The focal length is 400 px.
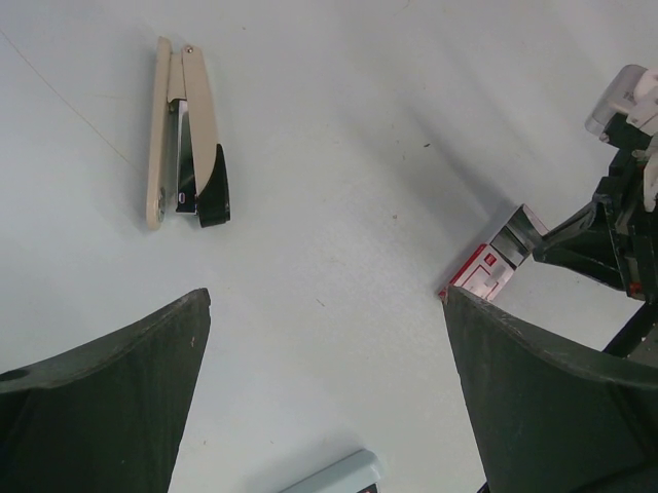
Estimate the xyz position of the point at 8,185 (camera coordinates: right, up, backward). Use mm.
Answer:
(-251, 50, -308)

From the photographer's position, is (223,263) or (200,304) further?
(223,263)

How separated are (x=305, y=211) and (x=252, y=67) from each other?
13.4 centimetres

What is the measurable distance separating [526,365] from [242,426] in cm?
29.9

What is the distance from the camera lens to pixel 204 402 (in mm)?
331

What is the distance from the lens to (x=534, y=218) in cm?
38.6

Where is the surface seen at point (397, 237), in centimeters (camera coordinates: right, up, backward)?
(5.9, 1.1, -36.7)

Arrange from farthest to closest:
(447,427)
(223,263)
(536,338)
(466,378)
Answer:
(447,427) → (223,263) → (466,378) → (536,338)

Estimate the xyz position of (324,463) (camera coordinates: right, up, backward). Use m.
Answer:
(-0.007, -0.186, -0.347)

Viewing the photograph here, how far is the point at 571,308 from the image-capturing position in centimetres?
40.4

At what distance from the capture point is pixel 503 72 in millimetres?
395

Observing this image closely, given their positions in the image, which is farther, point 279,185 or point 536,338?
point 279,185

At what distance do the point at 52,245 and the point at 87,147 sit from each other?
83 millimetres

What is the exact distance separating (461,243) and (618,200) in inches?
5.65

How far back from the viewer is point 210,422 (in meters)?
0.331

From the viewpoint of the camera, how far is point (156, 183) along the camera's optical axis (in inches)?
11.81

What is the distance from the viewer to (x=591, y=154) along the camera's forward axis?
413mm

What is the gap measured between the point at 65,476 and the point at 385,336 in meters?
0.308

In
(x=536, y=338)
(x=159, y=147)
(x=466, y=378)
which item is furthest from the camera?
(x=159, y=147)

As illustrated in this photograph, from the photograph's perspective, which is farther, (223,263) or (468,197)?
(468,197)

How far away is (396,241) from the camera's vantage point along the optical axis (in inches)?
14.44

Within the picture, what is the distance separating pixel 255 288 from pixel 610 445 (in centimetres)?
29.8

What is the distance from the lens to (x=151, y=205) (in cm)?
29.9
